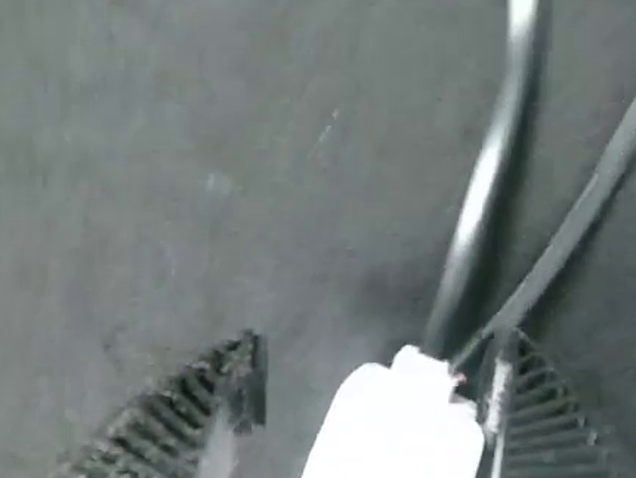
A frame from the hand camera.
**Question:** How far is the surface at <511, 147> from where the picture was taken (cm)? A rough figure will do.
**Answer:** 14

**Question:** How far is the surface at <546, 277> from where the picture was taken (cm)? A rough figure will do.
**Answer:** 14

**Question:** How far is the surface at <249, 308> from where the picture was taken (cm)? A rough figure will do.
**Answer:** 15

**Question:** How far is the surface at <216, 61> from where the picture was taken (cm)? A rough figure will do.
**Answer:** 15

